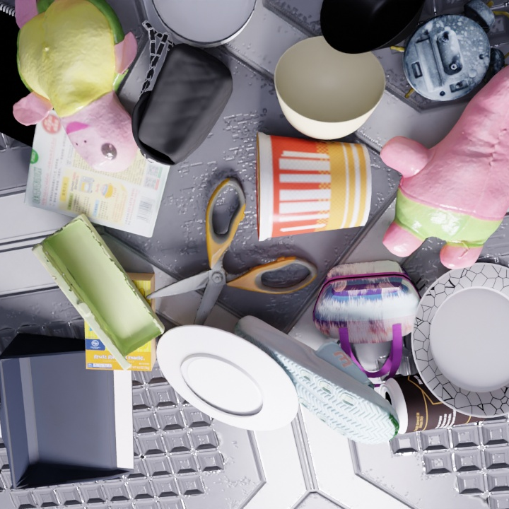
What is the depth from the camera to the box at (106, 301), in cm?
81.6
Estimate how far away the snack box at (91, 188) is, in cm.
81.2
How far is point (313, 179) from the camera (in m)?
0.689
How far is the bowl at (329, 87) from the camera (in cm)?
72.2
